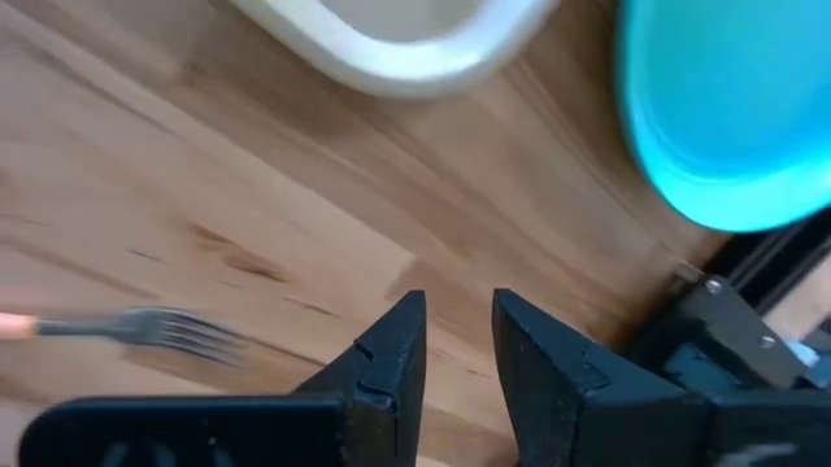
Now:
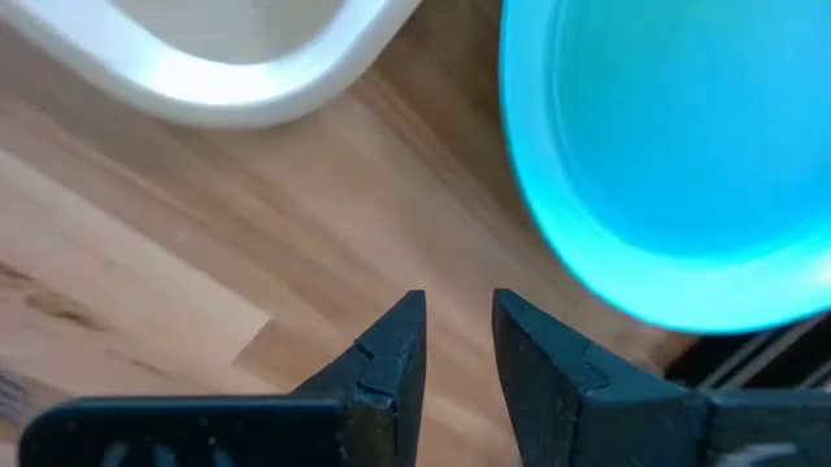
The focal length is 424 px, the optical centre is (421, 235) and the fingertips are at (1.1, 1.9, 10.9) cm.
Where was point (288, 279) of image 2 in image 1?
[430, 224]
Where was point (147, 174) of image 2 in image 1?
[327, 143]
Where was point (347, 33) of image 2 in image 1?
[498, 24]
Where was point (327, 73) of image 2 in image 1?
[484, 58]
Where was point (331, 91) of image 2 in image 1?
[487, 73]
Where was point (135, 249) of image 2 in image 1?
[313, 208]
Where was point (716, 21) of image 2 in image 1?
out of view
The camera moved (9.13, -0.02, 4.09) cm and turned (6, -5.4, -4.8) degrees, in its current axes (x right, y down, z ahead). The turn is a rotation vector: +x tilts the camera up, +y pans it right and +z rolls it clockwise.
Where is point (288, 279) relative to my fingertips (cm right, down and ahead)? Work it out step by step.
Match in image 1: (430, 224)
Lens distortion: small
With the camera's turn undone = (430, 224) rotated by (-6, 5.4, 4.8) degrees = (469, 271)
Parallax in x = 469 - 288 = 181 px
Pixels from centre = 469 - 421 = 48 px
Depth = (focal length * move right - pixels from centre * move ahead) / parallax = (424 * 9.13 - 48 * 4.09) / 181 = (3871.12 - 196.32) / 181 = 3674.8 / 181 = 20.3 cm
Right of the camera = (x - centre x) * depth / focal length = (288 - 421) * 20.3 / 424 = -6.4 cm
Down from the camera = (y - centre y) * depth / focal length = (279 - 235) * 20.3 / 424 = 2.1 cm
From the fingertips = (right, down, depth) - fingertips = (-6.4, 2.1, 20.3) - (1.1, 1.9, 10.9) = (-7.5, 0.2, 9.4) cm
Would closing now pinch that exact spot? no
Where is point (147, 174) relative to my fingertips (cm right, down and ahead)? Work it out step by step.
Match in image 1: (327, 143)
Lens distortion: small
With the camera's turn undone = (327, 143) rotated by (-6, 5.4, 4.8) degrees = (375, 184)
Parallax in x = 375 - 147 = 228 px
Pixels from centre = 375 - 421 = -46 px
Depth = (focal length * move right - pixels from centre * move ahead) / parallax = (424 * 9.13 - (-46) * 4.09) / 228 = (3871.12 - (-188.14)) / 228 = 4059.26 / 228 = 17.8 cm
Right of the camera = (x - centre x) * depth / focal length = (147 - 421) * 17.8 / 424 = -11.5 cm
Down from the camera = (y - centre y) * depth / focal length = (174 - 235) * 17.8 / 424 = -2.6 cm
From the fingertips = (right, down, depth) - fingertips = (-11.5, -2.6, 17.8) - (1.1, 1.9, 10.9) = (-12.6, -4.5, 6.9) cm
Would closing now pinch that exact spot? no
